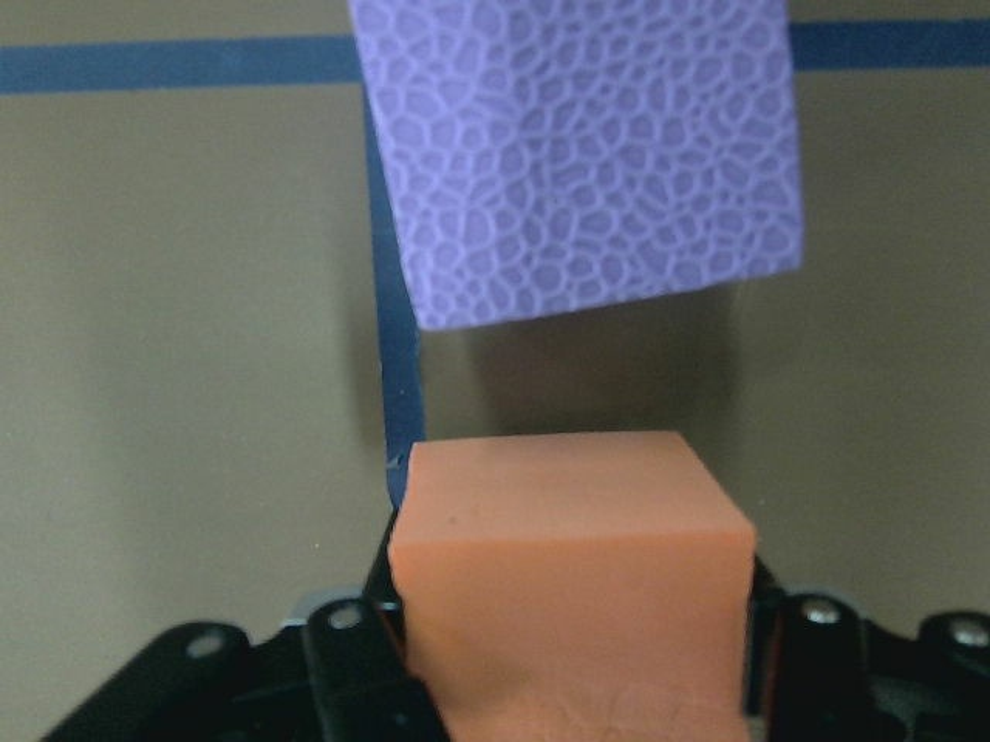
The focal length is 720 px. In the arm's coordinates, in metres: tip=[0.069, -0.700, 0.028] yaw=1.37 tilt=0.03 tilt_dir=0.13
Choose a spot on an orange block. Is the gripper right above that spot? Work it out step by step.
Orange block: at (573, 571)
Where the gripper would land: (559, 543)
Offset right in the picture ≈ 0.000 m
Offset up in the picture ≈ 0.013 m (measured parallel to the ground, though from here the point appears below the landing spot)
Picture right, in the arm's axes = (cos(yaw), sin(yaw)) = (cos(1.37), sin(1.37)) = (0.199, 0.980)
Picture up, in the arm's axes = (-sin(yaw), cos(yaw)) = (-0.980, 0.199)
Move = offset right * picture right + offset up * picture up = 0.000 * (0.199, 0.980) + 0.013 * (-0.980, 0.199) = (-0.013, 0.003) m
Goal = tip + move = (0.069, -0.700) + (-0.013, 0.003) = (0.056, -0.697) m
Distance to move = sqrt((-0.013)^2 + 0.003^2) = 0.013 m
Lined up (within 0.02 m)? 0.013 < 0.02, so yes
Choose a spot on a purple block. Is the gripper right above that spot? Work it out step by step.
Purple block: at (590, 153)
Where the gripper would land: (559, 543)
Offset right in the picture ≈ 0.002 m
Offset up in the picture ≈ 0.080 m
Picture right, in the arm's axes = (cos(yaw), sin(yaw)) = (cos(1.37), sin(1.37)) = (0.199, 0.980)
Picture up, in the arm's axes = (-sin(yaw), cos(yaw)) = (-0.980, 0.199)
Move = offset right * picture right + offset up * picture up = 0.002 * (0.199, 0.980) + 0.080 * (-0.980, 0.199) = (-0.078, 0.018) m
Goal = tip + move = (0.069, -0.700) + (-0.078, 0.018) = (-0.009, -0.682) m
Distance to move = sqrt((-0.078)^2 + 0.018^2) = 0.080 m
Lined up (within 0.02 m)? 0.080 >= 0.02, so no
